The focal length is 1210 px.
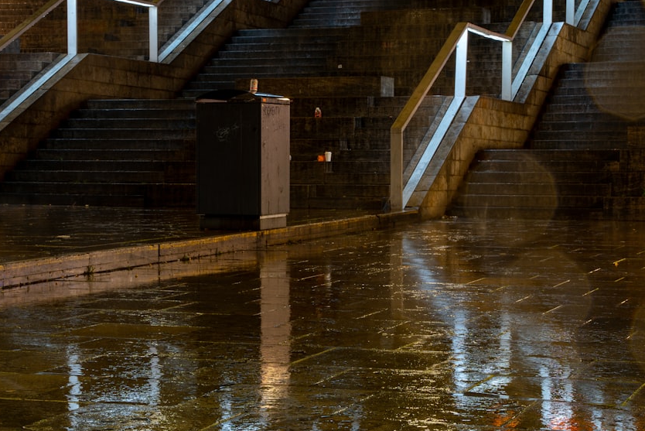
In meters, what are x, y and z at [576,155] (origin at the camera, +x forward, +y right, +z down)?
(17.37, 3.63, -0.86)

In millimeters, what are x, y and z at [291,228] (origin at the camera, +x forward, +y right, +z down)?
(12444, -321, 135)

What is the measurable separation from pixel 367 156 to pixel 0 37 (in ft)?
23.7

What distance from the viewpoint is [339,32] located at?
73.7 feet

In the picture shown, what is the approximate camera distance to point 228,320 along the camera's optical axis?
692cm

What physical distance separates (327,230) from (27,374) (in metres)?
8.07

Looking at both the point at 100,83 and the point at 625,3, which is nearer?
the point at 100,83

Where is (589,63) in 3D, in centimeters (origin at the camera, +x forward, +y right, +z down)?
(2087, 459, -260)

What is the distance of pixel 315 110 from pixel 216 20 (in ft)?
17.8

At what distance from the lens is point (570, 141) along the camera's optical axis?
19167 millimetres

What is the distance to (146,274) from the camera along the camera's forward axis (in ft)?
30.7

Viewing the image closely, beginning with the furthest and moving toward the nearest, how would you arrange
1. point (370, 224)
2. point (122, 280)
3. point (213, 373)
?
point (370, 224)
point (122, 280)
point (213, 373)

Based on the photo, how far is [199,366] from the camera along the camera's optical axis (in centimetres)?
548

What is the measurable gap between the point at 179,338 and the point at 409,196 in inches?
387

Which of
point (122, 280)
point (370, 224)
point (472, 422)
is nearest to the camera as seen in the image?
point (472, 422)

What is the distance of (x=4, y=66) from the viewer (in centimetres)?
1742

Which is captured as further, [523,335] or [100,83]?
[100,83]

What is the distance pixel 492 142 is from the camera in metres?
18.4

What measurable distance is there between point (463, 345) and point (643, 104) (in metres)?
14.5

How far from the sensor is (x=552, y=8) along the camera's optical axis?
20.9 metres

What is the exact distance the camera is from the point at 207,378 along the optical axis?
5.19 metres

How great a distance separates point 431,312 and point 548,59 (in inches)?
532

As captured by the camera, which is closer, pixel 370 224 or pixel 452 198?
pixel 370 224
